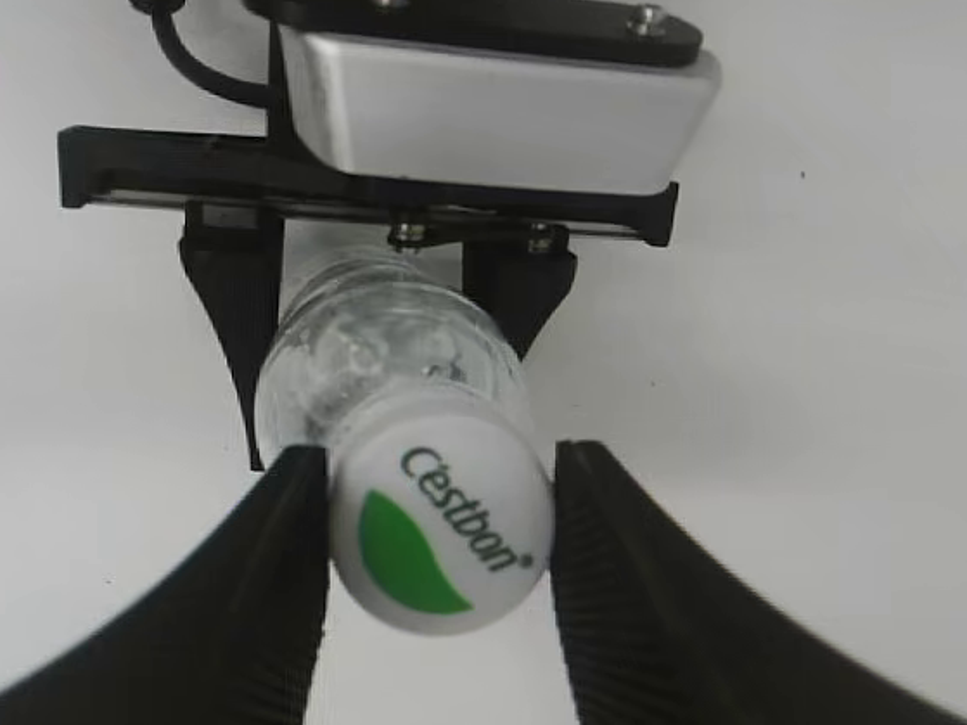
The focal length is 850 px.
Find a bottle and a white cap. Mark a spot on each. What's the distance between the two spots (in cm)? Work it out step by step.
Bottle: at (476, 542), depth ≈ 12.2 cm
White cap: at (441, 516), depth ≈ 12.1 cm
Offset in the image plane ≈ 0.6 cm
Depth offset = 12.2 - 12.1 = 0.1 cm
Distance = √(offset in the image plane² + depth offset²) = √(0.6² + 0.1²) = 0.6 cm
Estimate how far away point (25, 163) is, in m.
0.281
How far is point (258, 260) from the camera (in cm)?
23.3
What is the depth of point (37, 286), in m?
0.285
